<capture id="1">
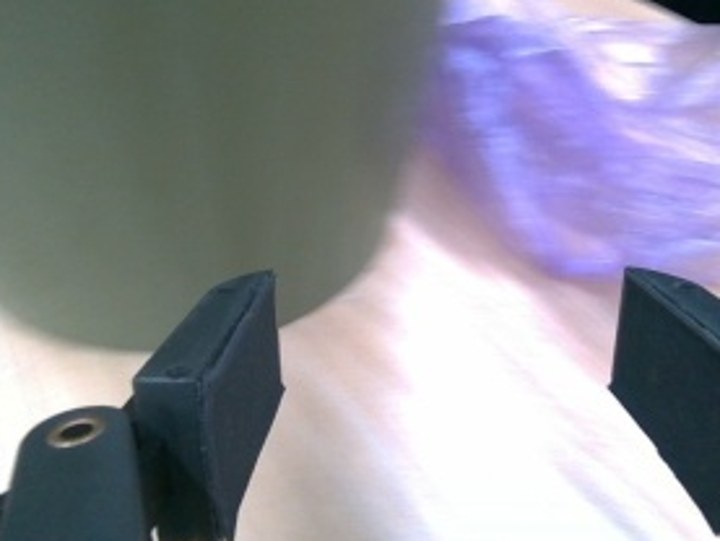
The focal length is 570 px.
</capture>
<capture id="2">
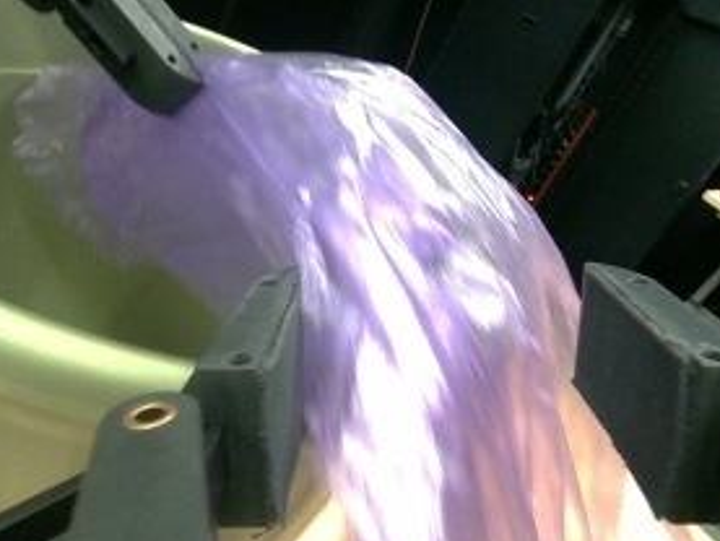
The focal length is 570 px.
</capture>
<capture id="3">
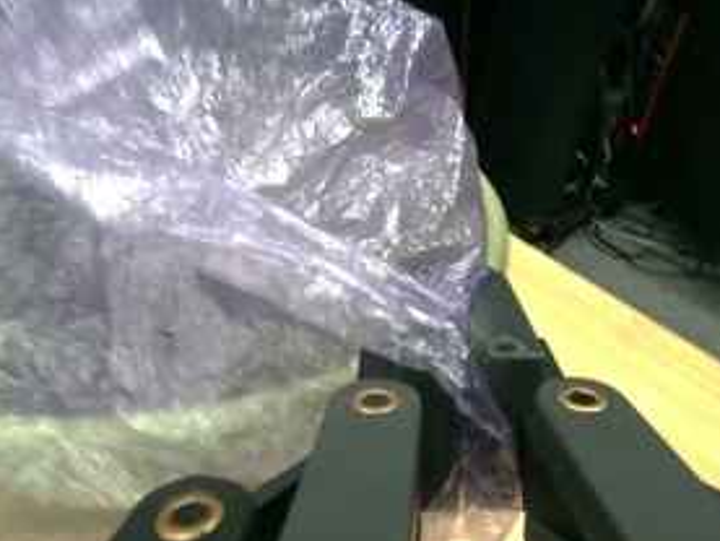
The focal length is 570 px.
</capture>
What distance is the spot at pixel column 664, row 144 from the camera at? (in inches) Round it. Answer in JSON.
{"value_in": 73}

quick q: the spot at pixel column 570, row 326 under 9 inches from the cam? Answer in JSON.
{"value": false}

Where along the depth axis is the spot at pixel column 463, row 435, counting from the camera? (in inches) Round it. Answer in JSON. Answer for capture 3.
{"value_in": 3}

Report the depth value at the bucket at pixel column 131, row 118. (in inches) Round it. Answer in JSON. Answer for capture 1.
{"value_in": 5}

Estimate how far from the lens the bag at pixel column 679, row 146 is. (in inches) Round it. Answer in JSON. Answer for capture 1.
{"value_in": 11}

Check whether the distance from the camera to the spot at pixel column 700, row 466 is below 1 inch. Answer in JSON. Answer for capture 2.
{"value": false}

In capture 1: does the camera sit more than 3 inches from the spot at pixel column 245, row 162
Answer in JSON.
{"value": true}

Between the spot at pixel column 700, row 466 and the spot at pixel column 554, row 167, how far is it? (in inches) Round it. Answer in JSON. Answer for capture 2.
{"value_in": 82}

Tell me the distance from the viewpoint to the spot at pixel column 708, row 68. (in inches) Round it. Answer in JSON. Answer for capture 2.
{"value_in": 60}

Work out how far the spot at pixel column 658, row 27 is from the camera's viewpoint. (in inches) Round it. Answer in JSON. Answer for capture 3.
{"value_in": 69}

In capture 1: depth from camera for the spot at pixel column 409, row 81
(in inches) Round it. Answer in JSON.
{"value_in": 6}

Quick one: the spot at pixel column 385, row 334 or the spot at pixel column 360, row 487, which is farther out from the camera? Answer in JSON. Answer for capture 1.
{"value": "spot at pixel column 385, row 334"}

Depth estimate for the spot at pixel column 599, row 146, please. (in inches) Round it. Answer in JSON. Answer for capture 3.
{"value_in": 71}

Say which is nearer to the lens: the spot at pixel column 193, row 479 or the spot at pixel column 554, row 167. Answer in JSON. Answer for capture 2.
{"value": "spot at pixel column 193, row 479"}

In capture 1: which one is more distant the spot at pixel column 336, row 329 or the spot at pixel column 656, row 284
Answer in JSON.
{"value": "spot at pixel column 336, row 329"}

